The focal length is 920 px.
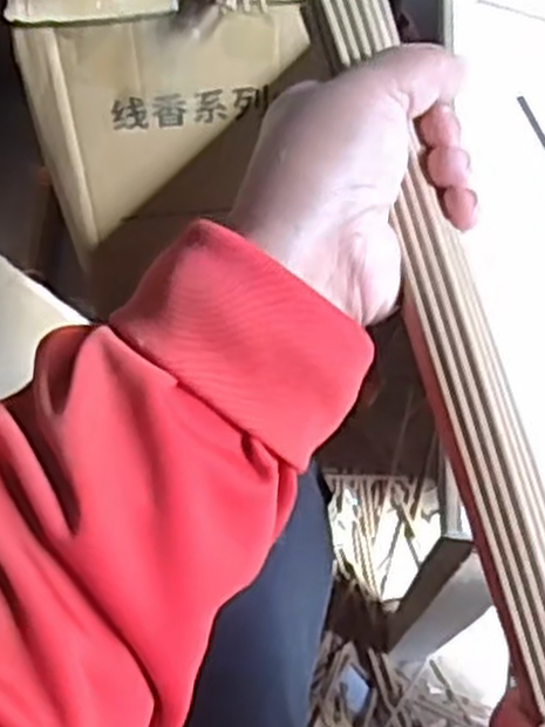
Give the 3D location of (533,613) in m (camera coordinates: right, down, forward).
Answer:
(0.077, 0.075, 0.275)

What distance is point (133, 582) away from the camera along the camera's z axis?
25.0 cm

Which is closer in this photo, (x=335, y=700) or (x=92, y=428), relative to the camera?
(x=92, y=428)

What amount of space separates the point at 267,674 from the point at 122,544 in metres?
0.206

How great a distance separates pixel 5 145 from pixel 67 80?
1.423 feet

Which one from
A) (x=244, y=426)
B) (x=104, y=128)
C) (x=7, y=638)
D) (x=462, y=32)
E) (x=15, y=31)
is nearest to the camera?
(x=7, y=638)

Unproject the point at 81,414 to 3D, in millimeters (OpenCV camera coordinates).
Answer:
(-54, 15, 255)

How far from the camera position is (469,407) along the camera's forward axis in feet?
0.964

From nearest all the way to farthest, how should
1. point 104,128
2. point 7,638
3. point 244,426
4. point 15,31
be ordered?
point 7,638 → point 244,426 → point 15,31 → point 104,128

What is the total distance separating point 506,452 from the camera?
0.290 meters

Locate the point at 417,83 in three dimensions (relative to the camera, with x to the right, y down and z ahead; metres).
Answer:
(0.046, -0.090, 0.309)

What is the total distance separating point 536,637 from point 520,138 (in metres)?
0.391

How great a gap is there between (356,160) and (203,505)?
0.380ft

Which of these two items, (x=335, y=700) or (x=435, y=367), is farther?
(x=335, y=700)

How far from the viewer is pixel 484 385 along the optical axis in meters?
0.296

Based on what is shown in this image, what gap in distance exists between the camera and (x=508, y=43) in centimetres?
63.3

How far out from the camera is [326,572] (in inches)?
19.64

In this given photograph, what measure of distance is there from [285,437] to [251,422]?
0.046 feet

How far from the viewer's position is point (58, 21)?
71.3 centimetres

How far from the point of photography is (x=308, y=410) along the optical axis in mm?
283

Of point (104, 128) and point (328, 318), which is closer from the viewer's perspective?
point (328, 318)

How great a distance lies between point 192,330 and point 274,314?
24mm

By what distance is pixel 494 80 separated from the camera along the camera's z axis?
2.014 ft
